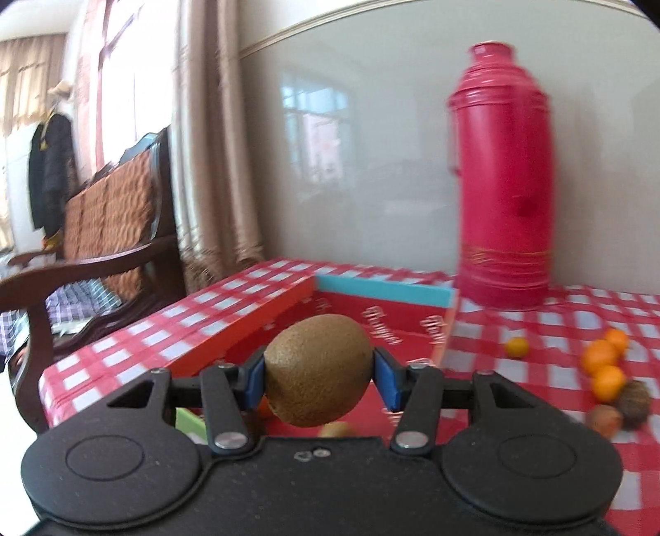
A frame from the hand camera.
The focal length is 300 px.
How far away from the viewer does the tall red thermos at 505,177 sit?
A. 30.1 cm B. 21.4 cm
A.

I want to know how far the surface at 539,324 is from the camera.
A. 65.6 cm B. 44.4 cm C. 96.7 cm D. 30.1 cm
D.

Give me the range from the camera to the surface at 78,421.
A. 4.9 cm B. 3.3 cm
A.

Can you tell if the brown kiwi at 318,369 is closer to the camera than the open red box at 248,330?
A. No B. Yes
B.

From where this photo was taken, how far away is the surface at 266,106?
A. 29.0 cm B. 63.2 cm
B.

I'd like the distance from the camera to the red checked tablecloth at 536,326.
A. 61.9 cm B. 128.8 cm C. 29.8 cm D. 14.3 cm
C.

